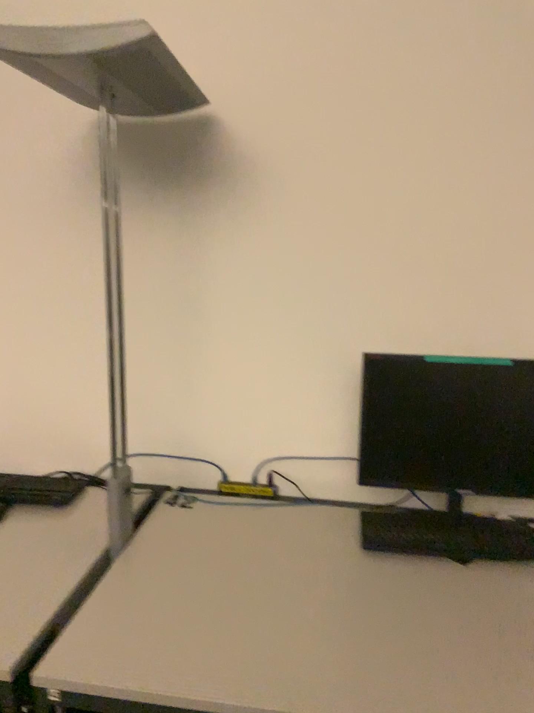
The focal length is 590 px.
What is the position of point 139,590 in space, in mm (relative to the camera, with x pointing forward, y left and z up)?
(1344, 288, -549)

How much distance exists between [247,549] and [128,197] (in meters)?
1.09

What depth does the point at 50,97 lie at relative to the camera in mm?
1784

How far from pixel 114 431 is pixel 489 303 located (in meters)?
1.13

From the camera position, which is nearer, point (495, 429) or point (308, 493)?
point (495, 429)

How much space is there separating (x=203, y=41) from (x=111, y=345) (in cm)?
95

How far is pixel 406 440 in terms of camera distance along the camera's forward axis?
5.14 feet

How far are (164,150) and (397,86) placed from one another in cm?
70

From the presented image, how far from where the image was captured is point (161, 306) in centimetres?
187

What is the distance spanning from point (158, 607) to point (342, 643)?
400 mm

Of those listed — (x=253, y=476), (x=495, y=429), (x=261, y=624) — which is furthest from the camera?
(x=253, y=476)

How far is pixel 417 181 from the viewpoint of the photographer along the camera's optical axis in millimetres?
1679

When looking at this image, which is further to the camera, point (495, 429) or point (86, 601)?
point (495, 429)

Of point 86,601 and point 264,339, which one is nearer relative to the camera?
point 86,601

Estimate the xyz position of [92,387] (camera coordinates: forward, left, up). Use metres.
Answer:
(1.98, 0.58, -0.13)

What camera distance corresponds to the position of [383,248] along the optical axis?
1733mm

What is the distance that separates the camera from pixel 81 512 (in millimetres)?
1692

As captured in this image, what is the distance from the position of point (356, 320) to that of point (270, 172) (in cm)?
51

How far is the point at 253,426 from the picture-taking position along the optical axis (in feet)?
6.28

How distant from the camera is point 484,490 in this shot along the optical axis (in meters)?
1.54

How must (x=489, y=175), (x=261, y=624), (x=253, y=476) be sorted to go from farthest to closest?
1. (x=253, y=476)
2. (x=489, y=175)
3. (x=261, y=624)

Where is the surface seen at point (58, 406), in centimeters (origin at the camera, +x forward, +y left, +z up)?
(201, 71, -20)

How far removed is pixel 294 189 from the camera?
5.70ft
